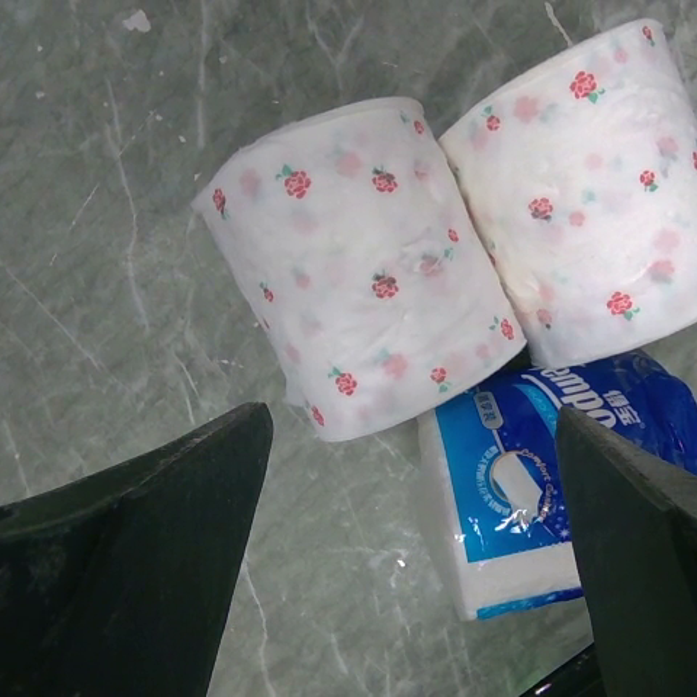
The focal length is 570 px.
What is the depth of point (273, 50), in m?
0.30
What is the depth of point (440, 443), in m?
0.23
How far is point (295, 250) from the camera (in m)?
0.21
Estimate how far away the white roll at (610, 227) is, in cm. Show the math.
Physical size: about 11.2 cm
Endpoints: (542, 64), (657, 338)
Size in the image = sqrt((657 - 542)^2 + (338 - 64)^2) = 297 px
Distance from the camera = focal length * physical size / size in the image = 570 * 11.2 / 297 = 21.5 cm
